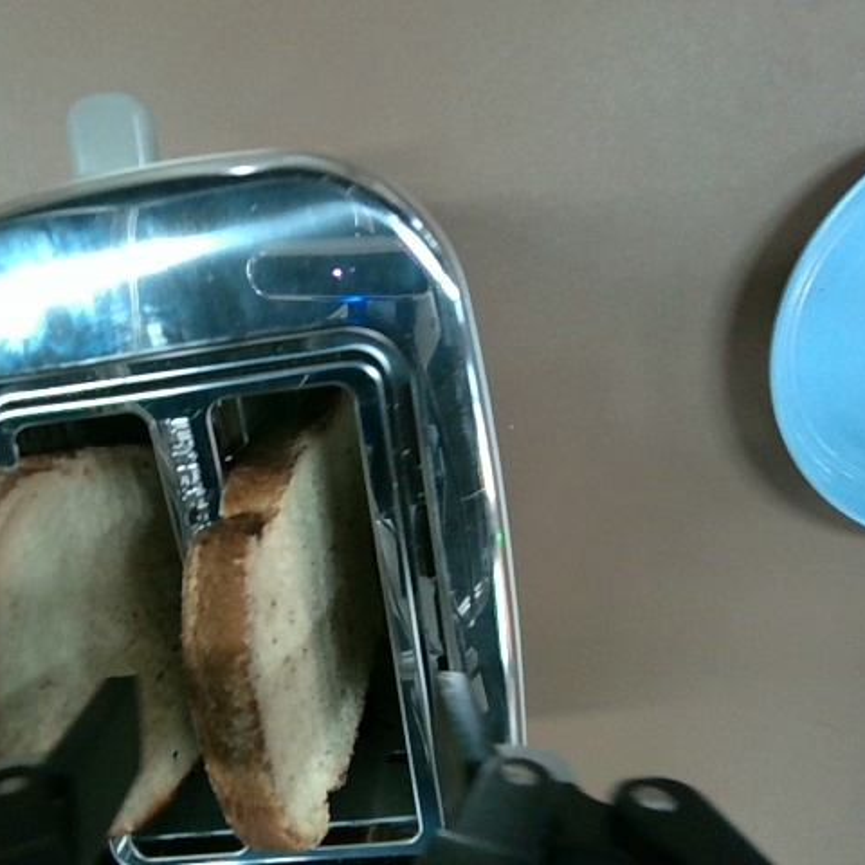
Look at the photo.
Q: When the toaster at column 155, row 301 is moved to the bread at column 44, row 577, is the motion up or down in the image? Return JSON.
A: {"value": "down"}
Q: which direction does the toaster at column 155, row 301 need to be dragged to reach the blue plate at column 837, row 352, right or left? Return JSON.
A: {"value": "right"}
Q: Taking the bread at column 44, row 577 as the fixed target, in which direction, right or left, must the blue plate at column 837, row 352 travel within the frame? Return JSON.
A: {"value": "left"}
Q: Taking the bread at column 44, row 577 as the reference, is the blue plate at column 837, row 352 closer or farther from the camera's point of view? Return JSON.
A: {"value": "farther"}
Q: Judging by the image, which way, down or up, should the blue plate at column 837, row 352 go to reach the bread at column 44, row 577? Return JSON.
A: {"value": "down"}
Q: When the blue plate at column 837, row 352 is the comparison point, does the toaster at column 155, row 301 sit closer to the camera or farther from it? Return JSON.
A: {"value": "closer"}
